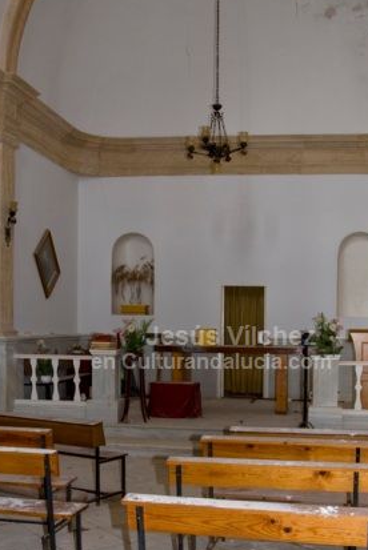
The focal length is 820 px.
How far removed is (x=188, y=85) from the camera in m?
15.0

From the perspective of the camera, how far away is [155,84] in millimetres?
15139

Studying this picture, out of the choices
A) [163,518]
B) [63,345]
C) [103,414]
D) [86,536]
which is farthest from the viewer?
[63,345]

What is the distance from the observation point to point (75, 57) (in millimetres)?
14591

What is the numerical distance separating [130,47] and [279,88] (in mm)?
2852

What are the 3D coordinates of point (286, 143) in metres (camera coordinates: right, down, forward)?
(1.86, -2.40, 14.71)

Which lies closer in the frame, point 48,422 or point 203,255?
point 48,422

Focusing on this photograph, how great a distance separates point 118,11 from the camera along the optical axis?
1444cm

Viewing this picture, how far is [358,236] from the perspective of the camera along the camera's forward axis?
588 inches

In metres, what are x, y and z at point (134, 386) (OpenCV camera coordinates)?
(-0.85, 1.90, 13.95)

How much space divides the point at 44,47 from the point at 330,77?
509cm

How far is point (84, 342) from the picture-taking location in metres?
15.2

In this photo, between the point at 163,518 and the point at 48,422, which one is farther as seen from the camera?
the point at 48,422

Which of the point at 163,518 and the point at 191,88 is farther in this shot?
the point at 191,88

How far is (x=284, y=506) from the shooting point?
4034 millimetres

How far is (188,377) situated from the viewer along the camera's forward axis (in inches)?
550

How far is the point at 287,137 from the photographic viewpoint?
48.2 ft

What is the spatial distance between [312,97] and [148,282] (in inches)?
181

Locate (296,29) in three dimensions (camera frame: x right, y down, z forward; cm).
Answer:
(202, -441, 1442)

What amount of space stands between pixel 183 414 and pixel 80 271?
15.8 feet

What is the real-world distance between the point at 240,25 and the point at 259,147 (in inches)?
87.1

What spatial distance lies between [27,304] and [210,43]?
230 inches

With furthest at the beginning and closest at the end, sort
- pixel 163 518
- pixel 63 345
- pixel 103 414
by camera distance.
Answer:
pixel 63 345 → pixel 103 414 → pixel 163 518
